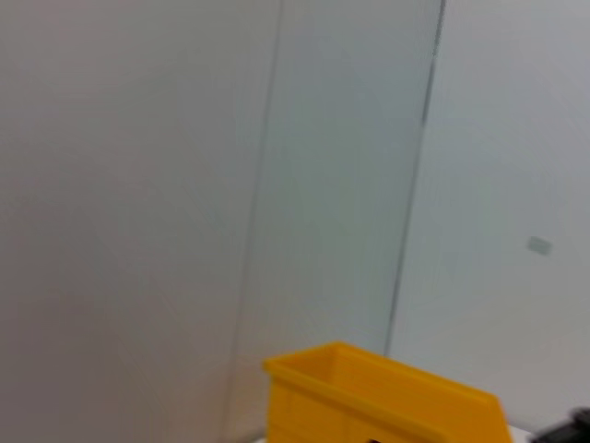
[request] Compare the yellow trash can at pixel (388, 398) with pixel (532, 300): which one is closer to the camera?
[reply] The yellow trash can at pixel (388, 398)
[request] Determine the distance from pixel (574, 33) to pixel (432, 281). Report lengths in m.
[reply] About 0.409 metres
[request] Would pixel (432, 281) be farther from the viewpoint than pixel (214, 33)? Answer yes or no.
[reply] Yes
